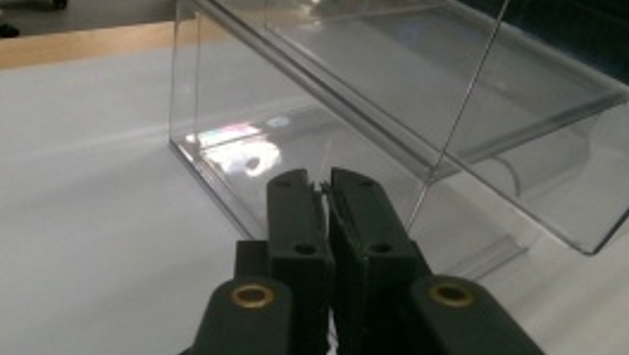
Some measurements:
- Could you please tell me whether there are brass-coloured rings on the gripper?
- Yes, there are.
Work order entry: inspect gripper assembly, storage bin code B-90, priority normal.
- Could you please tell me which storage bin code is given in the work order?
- The storage bin code is B-90.
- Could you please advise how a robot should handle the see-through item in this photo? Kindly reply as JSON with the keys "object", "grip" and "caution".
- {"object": "clear plastic container", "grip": "close gently on a thin wall or edge", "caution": "avoid squeezing hard or scraping, as clear plastic can crack or scratch"}
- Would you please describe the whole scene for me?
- A dark two-fingered gripper reaches in from the bottom of the photo. In front of it, a clear container rests on a pale surface, with bright reflections showing in it. A strip of light wood-like colour is visible at the upper left, and the upper right background is dark.
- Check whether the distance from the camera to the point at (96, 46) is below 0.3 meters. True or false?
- False.
